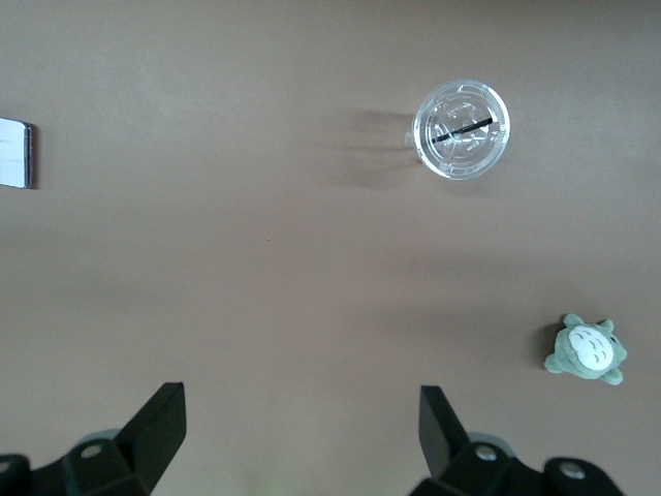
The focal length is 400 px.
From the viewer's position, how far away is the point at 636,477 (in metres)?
0.66

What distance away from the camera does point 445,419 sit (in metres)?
0.12

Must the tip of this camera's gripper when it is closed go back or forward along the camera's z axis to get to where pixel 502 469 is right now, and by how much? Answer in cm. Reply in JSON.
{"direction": "back", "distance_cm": 6.6}

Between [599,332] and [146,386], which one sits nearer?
[599,332]

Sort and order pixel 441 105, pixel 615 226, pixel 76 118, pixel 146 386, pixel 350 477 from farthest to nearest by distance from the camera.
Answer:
1. pixel 350 477
2. pixel 146 386
3. pixel 615 226
4. pixel 76 118
5. pixel 441 105

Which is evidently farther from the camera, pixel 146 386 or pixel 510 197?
pixel 146 386

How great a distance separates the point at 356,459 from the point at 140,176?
0.54 meters

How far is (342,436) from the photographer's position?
0.63m

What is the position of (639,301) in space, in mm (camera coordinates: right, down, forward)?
(461, 78, 595)

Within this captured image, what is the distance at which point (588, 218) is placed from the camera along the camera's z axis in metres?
0.57

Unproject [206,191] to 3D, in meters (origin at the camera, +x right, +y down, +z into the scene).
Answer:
(-0.175, -0.080, 0.550)

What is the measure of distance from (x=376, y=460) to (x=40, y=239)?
60.7 cm

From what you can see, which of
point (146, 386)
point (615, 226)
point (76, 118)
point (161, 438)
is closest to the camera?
point (161, 438)

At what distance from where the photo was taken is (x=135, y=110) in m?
0.53

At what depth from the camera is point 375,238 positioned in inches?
22.38

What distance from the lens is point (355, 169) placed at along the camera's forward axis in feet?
1.80

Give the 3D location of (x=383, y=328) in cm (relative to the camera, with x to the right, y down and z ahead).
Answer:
(7.5, 11.7, 59.7)

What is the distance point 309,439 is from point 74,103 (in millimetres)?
592

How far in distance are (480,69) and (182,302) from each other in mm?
524

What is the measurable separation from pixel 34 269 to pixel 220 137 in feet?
1.08

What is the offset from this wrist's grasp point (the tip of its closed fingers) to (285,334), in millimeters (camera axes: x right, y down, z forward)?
(-60, 66, 432)

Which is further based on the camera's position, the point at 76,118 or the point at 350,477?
the point at 350,477

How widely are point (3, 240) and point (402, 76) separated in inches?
23.49

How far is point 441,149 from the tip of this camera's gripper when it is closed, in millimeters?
322

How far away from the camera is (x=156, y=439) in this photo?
0.12 metres

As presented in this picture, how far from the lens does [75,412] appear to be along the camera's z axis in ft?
2.02

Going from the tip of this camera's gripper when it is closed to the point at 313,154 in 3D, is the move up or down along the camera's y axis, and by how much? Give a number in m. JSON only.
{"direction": "up", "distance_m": 0.189}
